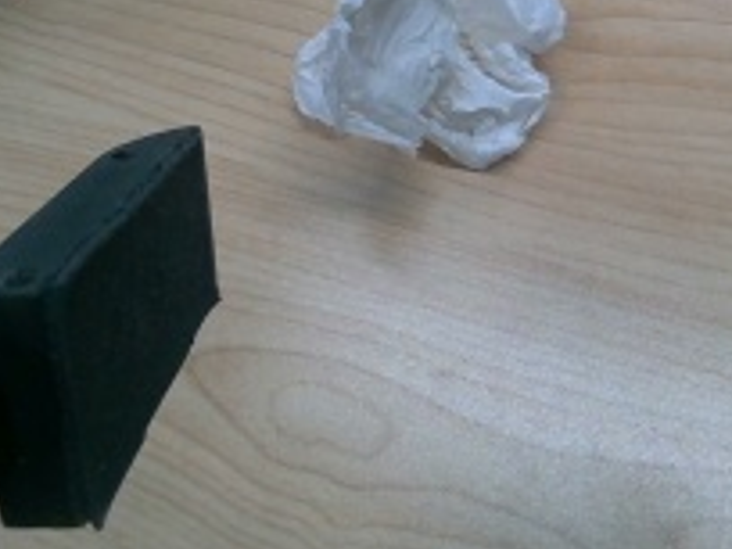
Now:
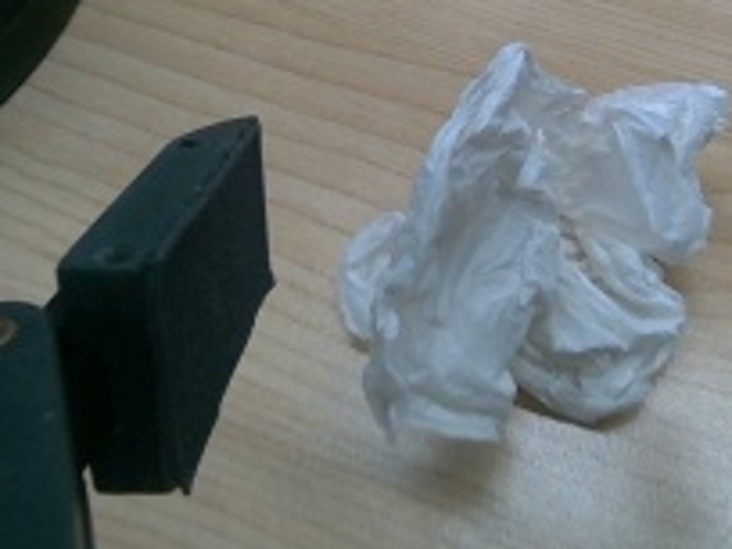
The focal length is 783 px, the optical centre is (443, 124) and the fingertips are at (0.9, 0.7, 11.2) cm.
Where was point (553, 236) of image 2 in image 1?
[453, 31]
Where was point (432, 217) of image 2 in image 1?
out of view
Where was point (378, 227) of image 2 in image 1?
[323, 36]
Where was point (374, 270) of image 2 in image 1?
[321, 69]
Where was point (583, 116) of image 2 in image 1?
out of view
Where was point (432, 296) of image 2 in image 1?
[368, 42]
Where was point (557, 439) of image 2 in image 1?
[458, 181]
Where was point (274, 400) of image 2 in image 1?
[246, 169]
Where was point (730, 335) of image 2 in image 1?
[585, 109]
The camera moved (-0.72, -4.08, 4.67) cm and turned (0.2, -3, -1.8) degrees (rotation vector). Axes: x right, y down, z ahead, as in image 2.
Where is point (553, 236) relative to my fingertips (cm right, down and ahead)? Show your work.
In image 1: (453, 31)
Lens distortion: small
With the camera's turn undone = (453, 31) rotated by (-0.2, 3, 1.8) degrees = (497, 35)
Shift in y = 35 - 236 = -201 px
Pixels from centre = 35 - 124 = -89 px
Depth = (focal length * move down - pixels from centre * move ahead) / shift = (783 * (-4.08) - (-89) * 4.67) / (-201) = (-3194.64 - (-415.63)) / (-201) = -2779.01 / (-201) = 13.8 cm
Right of the camera = (x - centre x) * depth / focal length = (553 - 443) * 13.8 / 783 = 1.9 cm
Down from the camera = (y - centre y) * depth / focal length = (236 - 124) * 13.8 / 783 = 2.0 cm
Offset = (right, down, depth) - fingertips = (1.9, 2.0, 13.8) - (0.9, 0.7, 11.2) = (1.0, 1.3, 2.6) cm
Between the fingers? no
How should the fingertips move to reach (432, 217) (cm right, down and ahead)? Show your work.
In image 1: out of view, so can't triangulate
Depth by eye ≈ 12.1 cm
Right of the camera = (x - centre x) * depth / focal length = (432 - 443) * 12.1 / 783 = -0.2 cm
Down from the camera = (y - centre y) * depth / focal length = (217 - 124) * 12.1 / 783 = 1.4 cm
Offset = (right, down, depth) - fingertips = (-0.2, 1.4, 12.1) - (0.9, 0.7, 11.2) = (-1.1, 0.7, 0.9) cm
Between the fingers? maybe
